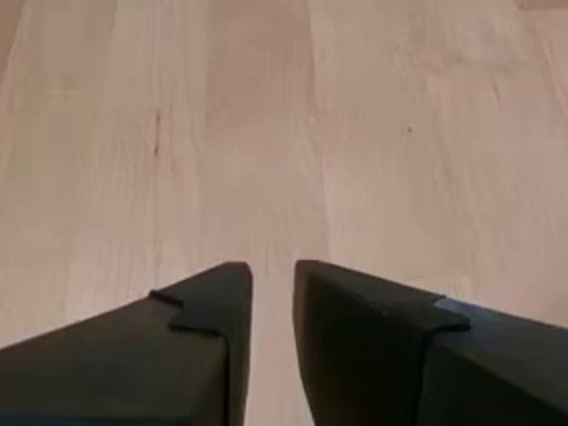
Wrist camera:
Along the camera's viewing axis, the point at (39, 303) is 212 millimeters out.
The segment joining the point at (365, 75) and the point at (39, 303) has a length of 160 millimeters.
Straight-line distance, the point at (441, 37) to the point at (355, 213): 104 millimeters.
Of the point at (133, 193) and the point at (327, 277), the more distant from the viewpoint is the point at (133, 193).
